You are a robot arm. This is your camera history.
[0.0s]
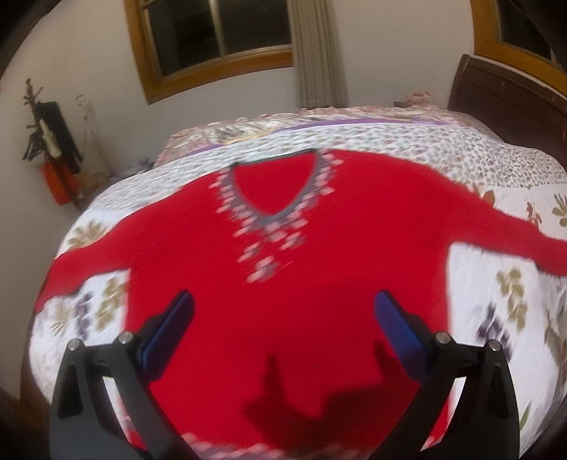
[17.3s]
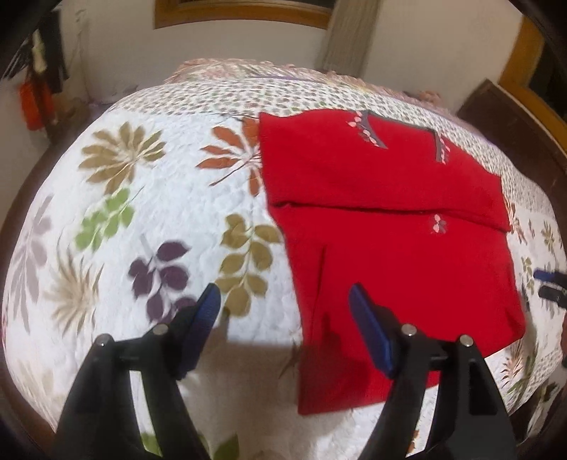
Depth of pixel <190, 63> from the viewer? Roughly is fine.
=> 35 inches.
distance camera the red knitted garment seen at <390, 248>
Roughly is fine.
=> 9 inches.
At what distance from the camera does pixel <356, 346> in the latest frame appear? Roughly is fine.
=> 6 inches.
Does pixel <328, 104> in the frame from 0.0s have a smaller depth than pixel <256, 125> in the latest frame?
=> No.
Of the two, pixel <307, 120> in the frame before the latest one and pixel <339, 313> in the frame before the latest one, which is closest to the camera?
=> Pixel <339, 313> in the frame before the latest one.
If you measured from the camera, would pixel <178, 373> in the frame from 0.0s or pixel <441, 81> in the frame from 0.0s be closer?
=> Pixel <178, 373> in the frame from 0.0s.
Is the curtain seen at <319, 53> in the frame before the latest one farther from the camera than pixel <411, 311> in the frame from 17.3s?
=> Yes.
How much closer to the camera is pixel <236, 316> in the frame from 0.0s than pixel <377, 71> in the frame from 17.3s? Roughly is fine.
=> 45 inches.
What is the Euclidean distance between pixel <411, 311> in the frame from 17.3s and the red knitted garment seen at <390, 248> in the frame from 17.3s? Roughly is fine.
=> 3 inches.
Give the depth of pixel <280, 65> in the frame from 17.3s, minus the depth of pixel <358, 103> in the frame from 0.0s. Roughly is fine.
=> -23 inches.
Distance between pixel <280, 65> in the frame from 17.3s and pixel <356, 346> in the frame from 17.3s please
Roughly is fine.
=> 53 inches.
